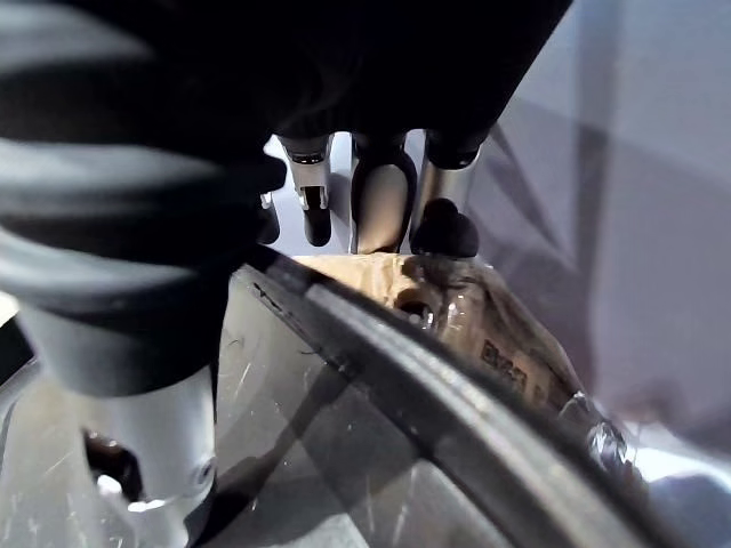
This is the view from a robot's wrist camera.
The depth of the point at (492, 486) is 6.1 cm.
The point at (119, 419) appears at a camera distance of 6.4 cm.
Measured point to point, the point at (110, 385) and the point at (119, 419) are 0.8 cm apart.
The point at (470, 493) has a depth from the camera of 7.2 cm.
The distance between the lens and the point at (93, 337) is 5.4 cm.
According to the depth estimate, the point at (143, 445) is 6.8 cm from the camera.
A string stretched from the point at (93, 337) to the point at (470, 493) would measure 7.3 cm.
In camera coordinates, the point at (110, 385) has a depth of 5.9 cm.
